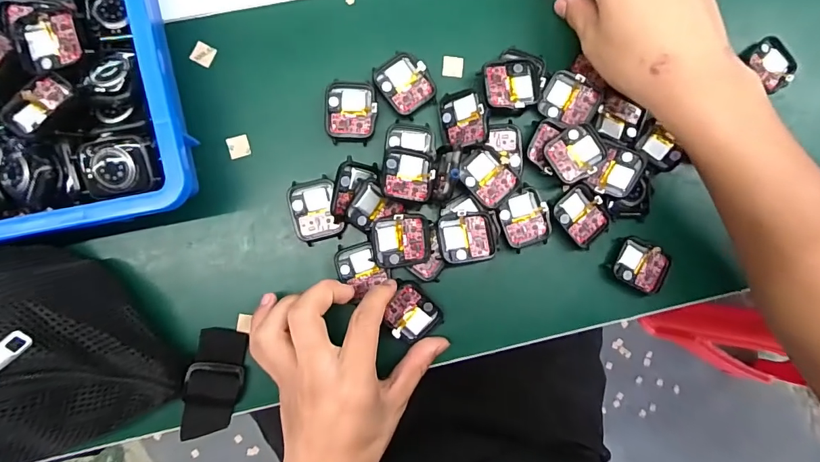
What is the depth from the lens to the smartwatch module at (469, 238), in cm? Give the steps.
Opposite edges: (437, 237), (495, 237)
Actual span across the line of sight ~ 4.3 cm
Span in pixels = 495 - 437 = 58 px
Focal length ~ 430 px
Distance = focal length * actual span / span in pixels = 430 * 4.3 / 58 = 31.9 cm
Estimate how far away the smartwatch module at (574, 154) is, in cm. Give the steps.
Opposite edges: (550, 167), (599, 137)
Actual span across the line of sight ~ 4.3 cm
Span in pixels = sqrt((599 - 550)**2 + (167 - 137)**2) = 57 px
Distance = focal length * actual span / span in pixels = 430 * 4.3 / 57 = 32.4 cm
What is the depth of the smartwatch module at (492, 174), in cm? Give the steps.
Opposite edges: (466, 157), (507, 197)
Actual span across the line of sight ~ 4.3 cm
Span in pixels = sqrt((507 - 466)**2 + (197 - 157)**2) = 57 px
Distance = focal length * actual span / span in pixels = 430 * 4.3 / 57 = 32.4 cm
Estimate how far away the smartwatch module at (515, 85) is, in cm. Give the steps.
Opposite edges: (483, 84), (540, 84)
Actual span across the line of sight ~ 4.3 cm
Span in pixels = 540 - 483 = 57 px
Distance = focal length * actual span / span in pixels = 430 * 4.3 / 57 = 32.4 cm
